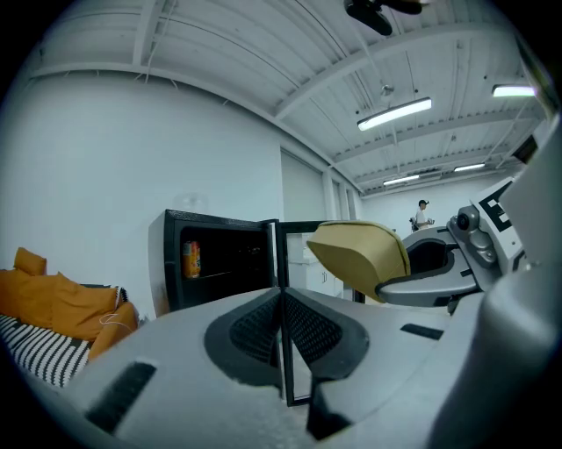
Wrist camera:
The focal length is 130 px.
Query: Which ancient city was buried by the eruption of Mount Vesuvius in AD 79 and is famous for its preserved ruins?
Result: Pompeii
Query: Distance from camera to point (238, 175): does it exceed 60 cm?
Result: Yes.
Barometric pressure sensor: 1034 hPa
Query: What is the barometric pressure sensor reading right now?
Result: The barometric pressure sensor reads 1034 hPa.
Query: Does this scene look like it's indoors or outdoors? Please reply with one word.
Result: Indoors
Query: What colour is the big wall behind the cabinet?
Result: The wall is white.
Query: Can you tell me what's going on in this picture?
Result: A wide-angle view from a robot's gripper shows its jaws near an open dark cabinet holding a can, with a striped seat and cushions to the left, a tan container-like object to the right, and a person in the background.
